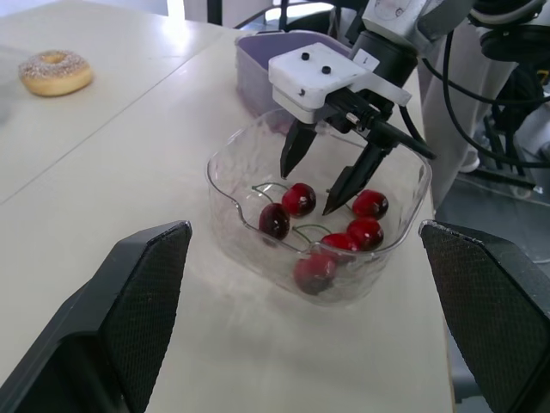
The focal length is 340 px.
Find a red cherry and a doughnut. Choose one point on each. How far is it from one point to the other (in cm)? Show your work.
Red cherry: pixel (298, 201), depth: about 30.7 cm
Doughnut: pixel (54, 72), depth: about 42.9 cm
Offset in the image plane: about 34.8 cm
Depth offset = 42.9 - 30.7 = 12.2 cm
Total distance = sqrt(offset in the image plane^2 + depth offset^2) = sqrt(34.8^2 + 12.2^2) = 36.9 cm
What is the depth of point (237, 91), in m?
0.495
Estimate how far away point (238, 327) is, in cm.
23.6
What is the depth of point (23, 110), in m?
0.413
